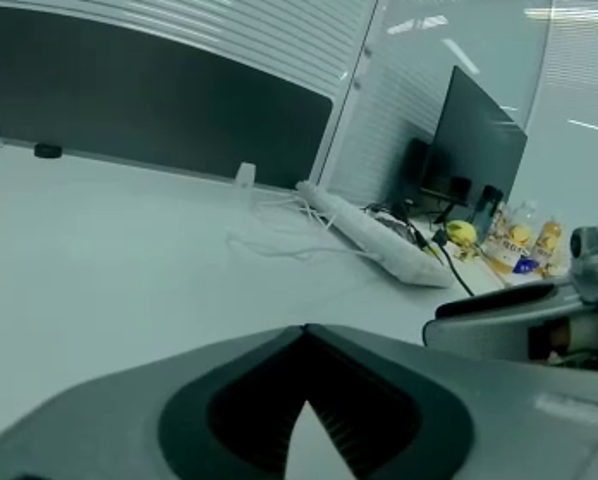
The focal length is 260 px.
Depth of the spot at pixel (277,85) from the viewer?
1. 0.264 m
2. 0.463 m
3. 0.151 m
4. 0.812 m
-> 2
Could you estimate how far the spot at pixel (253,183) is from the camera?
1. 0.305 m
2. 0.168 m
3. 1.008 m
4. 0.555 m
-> 4
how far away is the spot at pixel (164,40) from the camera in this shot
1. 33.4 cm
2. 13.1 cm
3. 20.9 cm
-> 1
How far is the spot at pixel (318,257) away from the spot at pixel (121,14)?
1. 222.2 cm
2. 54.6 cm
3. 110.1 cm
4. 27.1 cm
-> 2
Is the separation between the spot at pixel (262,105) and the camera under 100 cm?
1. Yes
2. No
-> 1
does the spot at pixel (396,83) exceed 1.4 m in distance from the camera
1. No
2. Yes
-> 1
